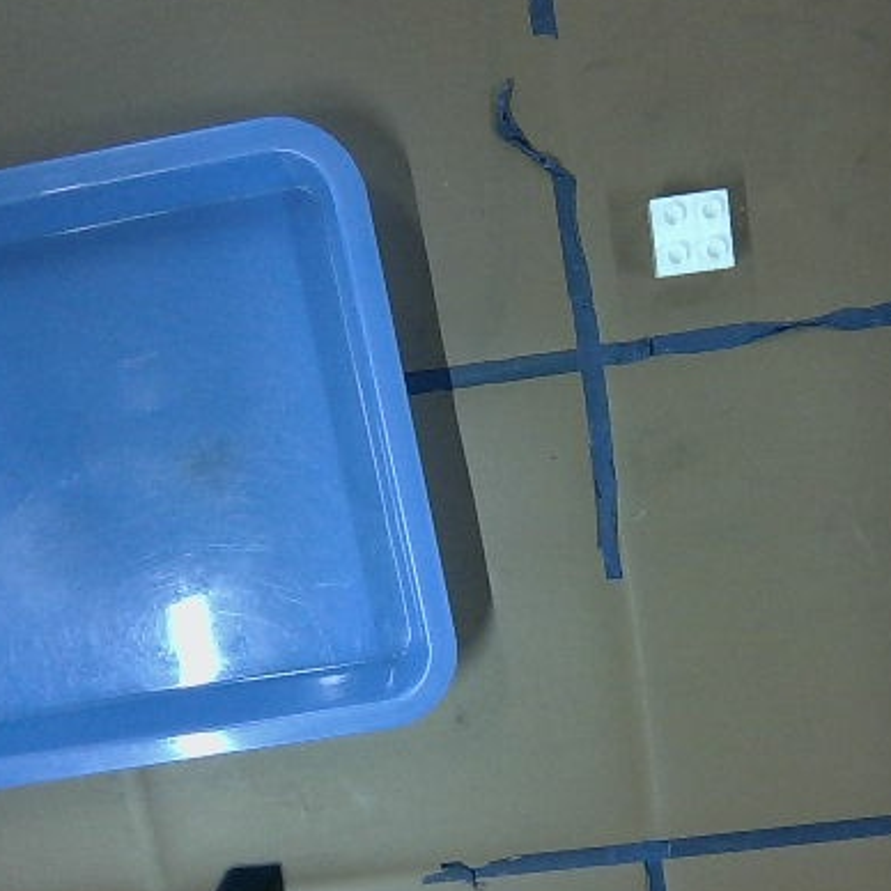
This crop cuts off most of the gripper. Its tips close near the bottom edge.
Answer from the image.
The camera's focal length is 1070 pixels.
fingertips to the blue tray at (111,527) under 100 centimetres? Yes.
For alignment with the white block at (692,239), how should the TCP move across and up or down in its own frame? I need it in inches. 2.2 inches to the right, 5.2 inches up.
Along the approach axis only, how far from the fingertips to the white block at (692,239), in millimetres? 291 millimetres.
